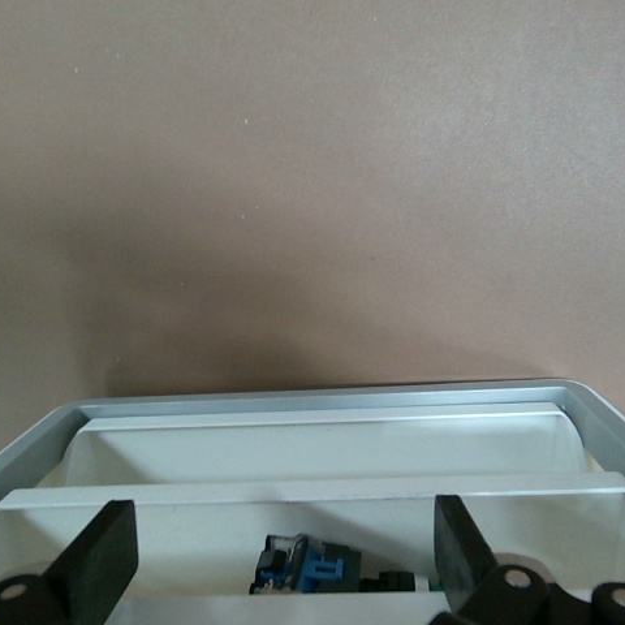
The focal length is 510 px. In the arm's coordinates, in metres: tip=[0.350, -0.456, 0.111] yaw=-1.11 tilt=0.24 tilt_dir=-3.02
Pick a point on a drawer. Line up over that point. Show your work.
Drawer: pixel (330, 514)
Going straight down, the gripper lands at: (288, 508)
Offset right in the image ≈ 0.011 m
Offset up in the image ≈ -0.022 m
Image right, in the arm's axes = (cos(yaw), sin(yaw)) = (cos(-1.11), sin(-1.11)) = (0.445, -0.896)
Image up, in the arm's axes = (-sin(yaw), cos(yaw)) = (0.896, 0.445)
Move = offset right × image right + offset up × image up = 0.011 × (0.445, -0.896) + (-0.022) × (0.896, 0.445) = (-0.015, -0.020) m
Goal = tip + move = (0.350, -0.456) + (-0.015, -0.020) = (0.335, -0.476) m
Length of the move = √((-0.015)² + (-0.020)²) = 0.025 m
Lined up before the move (within 0.02 m)? 0.025 ≥ 0.02, so no
